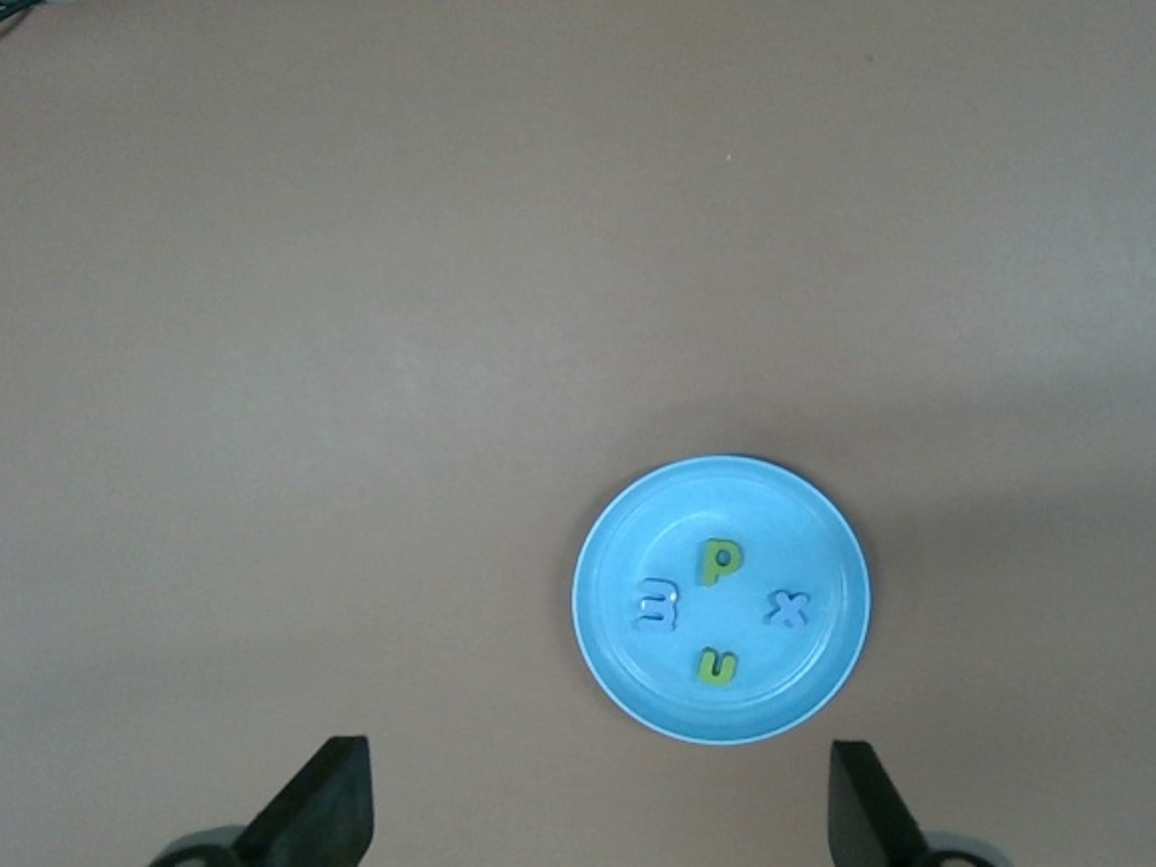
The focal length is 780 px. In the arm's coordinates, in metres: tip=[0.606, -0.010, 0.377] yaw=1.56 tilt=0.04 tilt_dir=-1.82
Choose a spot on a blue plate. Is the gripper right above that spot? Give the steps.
Blue plate: at (719, 597)
Where the gripper would land: (658, 536)
Gap right in the picture ≈ 0.041 m
Gap up in the picture ≈ -0.044 m
Picture right, in the arm's axes = (cos(yaw), sin(yaw)) = (cos(1.56), sin(1.56)) = (0.011, 1.000)
Picture up, in the arm's axes = (-sin(yaw), cos(yaw)) = (-1.000, 0.011)
Move = gap right * picture right + gap up * picture up = 0.041 * (0.011, 1.000) + (-0.044) * (-1.000, 0.011) = (0.044, 0.041) m
New position = tip + move = (0.606, -0.010) + (0.044, 0.041) = (0.650, 0.031) m
Length of the move = sqrt(0.044^2 + 0.041^2) = 0.060 m
Lined up (within 0.02 m)? 0.060 >= 0.02, so no
